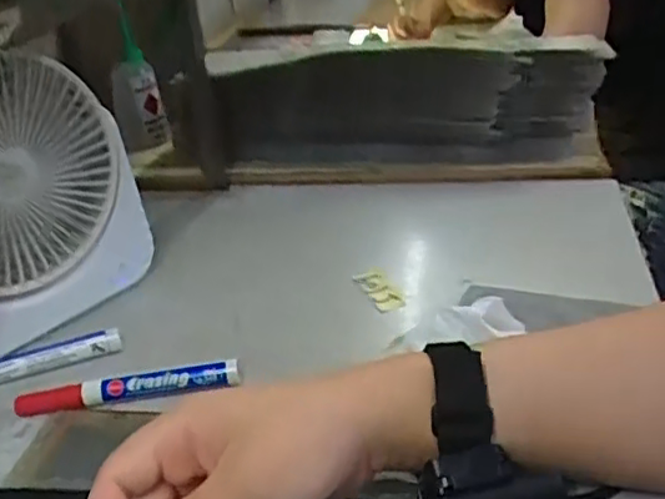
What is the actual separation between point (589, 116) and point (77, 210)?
0.587 metres

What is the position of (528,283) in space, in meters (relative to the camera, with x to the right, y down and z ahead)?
(0.180, 0.031, 0.688)

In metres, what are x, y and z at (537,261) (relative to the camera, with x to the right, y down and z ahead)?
(0.181, 0.010, 0.665)

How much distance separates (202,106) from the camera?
71.0cm

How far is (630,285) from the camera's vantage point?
2.207 ft

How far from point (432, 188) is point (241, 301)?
0.261 m

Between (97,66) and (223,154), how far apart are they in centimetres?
28.0

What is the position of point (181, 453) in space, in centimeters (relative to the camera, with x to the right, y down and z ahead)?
(-6.6, 8.9, 32.7)

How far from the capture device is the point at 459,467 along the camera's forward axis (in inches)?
13.10

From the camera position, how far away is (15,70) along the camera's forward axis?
487mm

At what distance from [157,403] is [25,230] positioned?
0.535 feet

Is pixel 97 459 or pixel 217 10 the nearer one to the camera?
pixel 97 459

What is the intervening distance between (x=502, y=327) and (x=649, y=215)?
85.0 cm

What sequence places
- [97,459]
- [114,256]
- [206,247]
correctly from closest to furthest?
[97,459] < [114,256] < [206,247]

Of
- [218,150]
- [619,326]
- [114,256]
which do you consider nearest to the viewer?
[619,326]

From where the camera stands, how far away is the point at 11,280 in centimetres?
52.3

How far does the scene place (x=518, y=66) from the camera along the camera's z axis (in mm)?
750

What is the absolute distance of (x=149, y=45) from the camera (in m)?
0.883

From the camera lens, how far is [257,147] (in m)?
0.863

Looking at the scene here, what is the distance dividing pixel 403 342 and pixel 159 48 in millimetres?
570

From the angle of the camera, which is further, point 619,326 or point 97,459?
point 97,459

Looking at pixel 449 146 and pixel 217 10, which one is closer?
pixel 449 146

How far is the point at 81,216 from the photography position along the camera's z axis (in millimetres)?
557
